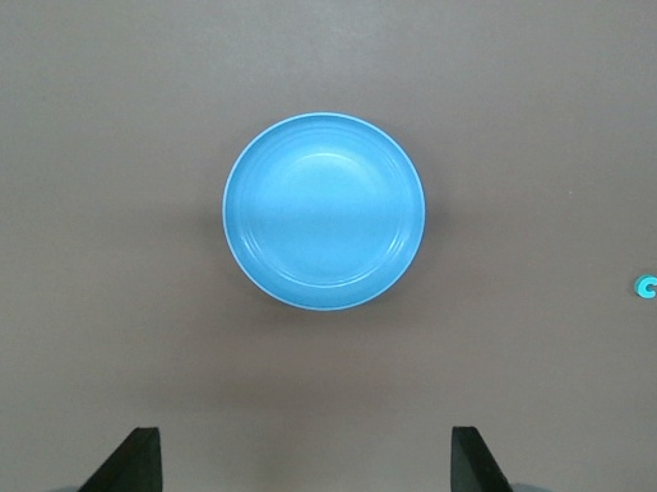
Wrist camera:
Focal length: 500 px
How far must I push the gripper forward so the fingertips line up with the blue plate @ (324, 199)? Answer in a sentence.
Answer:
The approach depth from the fingertips to the blue plate is about 34.1 centimeters.
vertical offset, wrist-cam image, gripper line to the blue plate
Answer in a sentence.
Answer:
On the wrist cam picture, the blue plate is away from where the fingers aim, vertically, by 8.4 centimeters up.
